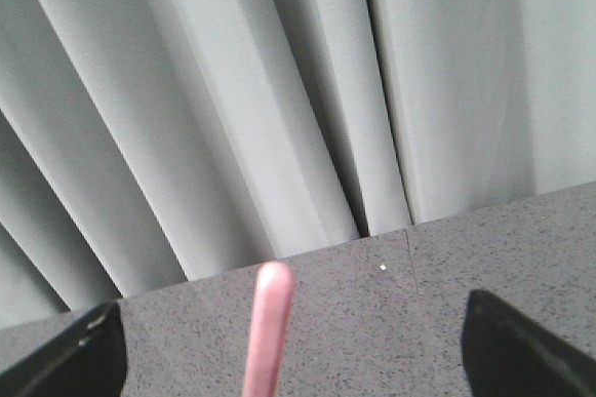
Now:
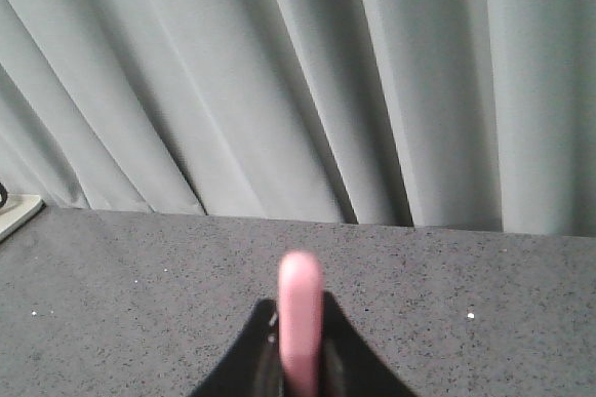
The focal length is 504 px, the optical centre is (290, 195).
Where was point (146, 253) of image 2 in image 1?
out of view
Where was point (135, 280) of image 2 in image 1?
out of view
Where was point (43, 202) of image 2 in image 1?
out of view
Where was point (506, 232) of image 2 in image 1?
[185, 282]
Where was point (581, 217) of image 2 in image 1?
[242, 256]
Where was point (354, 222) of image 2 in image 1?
[69, 310]
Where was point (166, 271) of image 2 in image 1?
out of view
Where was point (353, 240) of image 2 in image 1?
[60, 327]
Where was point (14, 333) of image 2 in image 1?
out of view
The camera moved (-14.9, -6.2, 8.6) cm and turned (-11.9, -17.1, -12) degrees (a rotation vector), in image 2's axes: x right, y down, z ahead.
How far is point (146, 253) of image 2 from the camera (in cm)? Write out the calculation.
Match in image 1: out of view, so can't triangulate
Depth ≈ 62.4 cm
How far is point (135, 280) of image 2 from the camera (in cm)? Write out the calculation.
Match in image 1: out of view, so can't triangulate
Depth ≈ 58.4 cm
